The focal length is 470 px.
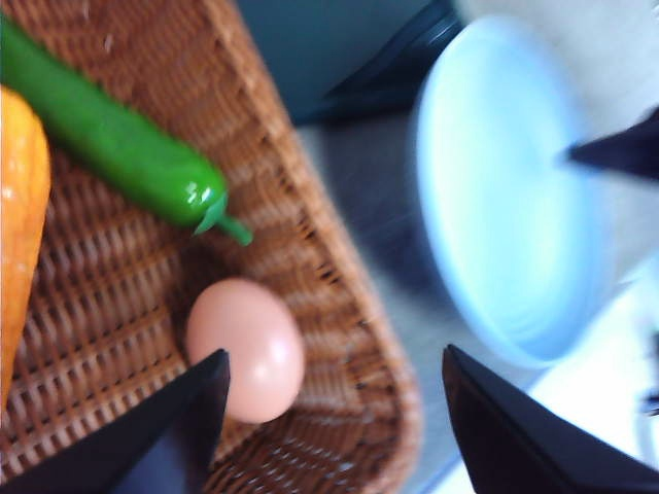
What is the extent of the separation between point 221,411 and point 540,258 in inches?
12.47

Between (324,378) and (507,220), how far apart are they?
8.59 inches

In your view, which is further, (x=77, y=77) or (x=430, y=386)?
(x=430, y=386)

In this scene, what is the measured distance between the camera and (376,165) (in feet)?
1.009

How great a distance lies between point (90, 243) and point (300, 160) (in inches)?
3.65

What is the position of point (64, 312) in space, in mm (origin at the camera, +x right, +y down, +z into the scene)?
(-108, 26, 182)

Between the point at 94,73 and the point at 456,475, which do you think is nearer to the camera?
the point at 94,73

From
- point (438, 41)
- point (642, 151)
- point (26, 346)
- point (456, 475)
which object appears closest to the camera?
point (26, 346)

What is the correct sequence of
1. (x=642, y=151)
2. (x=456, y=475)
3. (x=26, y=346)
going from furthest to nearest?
(x=642, y=151) → (x=456, y=475) → (x=26, y=346)

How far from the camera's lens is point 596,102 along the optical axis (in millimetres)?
515

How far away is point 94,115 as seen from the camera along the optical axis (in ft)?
0.590

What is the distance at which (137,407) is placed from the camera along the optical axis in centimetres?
9.3

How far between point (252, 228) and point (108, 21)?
0.390ft

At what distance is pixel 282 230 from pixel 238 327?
0.046m

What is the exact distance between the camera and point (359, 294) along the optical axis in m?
0.198

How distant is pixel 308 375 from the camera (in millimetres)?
217

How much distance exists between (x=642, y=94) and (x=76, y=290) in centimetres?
66.6

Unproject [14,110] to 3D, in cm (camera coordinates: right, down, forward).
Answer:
(-10.6, -4.4, 15.1)

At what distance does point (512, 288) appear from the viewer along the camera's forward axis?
349 mm

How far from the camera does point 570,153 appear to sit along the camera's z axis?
36.8 cm

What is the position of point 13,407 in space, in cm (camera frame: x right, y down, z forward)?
(-11.7, 5.7, 16.6)

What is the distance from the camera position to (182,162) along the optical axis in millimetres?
187

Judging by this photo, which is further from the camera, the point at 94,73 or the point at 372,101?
the point at 372,101
